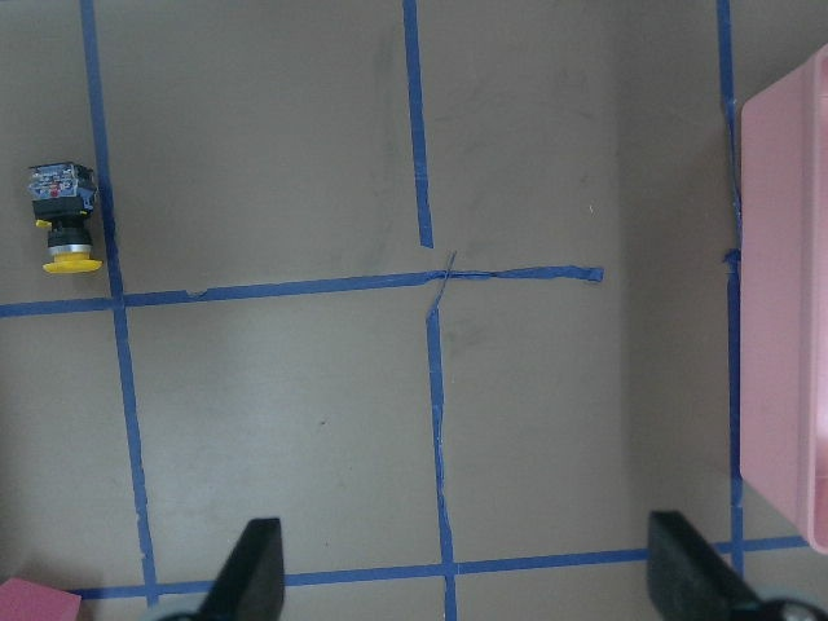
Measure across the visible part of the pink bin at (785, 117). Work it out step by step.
Real size ≈ 29.2 cm
Edge pixels: (784, 78), (784, 514)
Size in pixels = 514 - 78 = 436 px
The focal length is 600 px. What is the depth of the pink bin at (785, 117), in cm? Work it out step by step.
Depth = focal length · real size / size in pixels = 600 · 29.2 / 436 = 40.2 cm
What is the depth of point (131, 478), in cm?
47.9
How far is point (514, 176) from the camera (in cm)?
45.8
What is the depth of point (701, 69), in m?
0.451
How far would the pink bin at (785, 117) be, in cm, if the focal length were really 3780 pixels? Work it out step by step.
Depth = focal length · real size / size in pixels = 3780 · 29.2 / 436 = 253.2 cm
